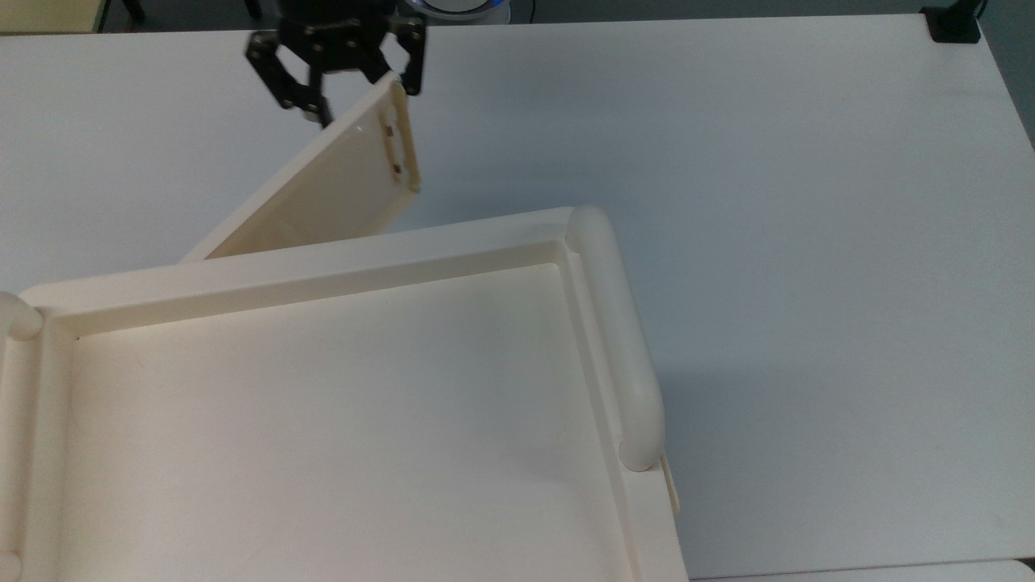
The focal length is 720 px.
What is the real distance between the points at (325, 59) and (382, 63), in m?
0.044
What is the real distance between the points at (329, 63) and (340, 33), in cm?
2.8
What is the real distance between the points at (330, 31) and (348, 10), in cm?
3.9
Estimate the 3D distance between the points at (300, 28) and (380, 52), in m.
0.068
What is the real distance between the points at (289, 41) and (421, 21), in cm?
10.1
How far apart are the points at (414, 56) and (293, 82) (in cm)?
10.9
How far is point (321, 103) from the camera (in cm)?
59.5
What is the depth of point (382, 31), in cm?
54.5
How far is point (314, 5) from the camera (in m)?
0.498
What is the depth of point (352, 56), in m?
0.549
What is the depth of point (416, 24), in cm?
54.7
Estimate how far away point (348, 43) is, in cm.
54.0
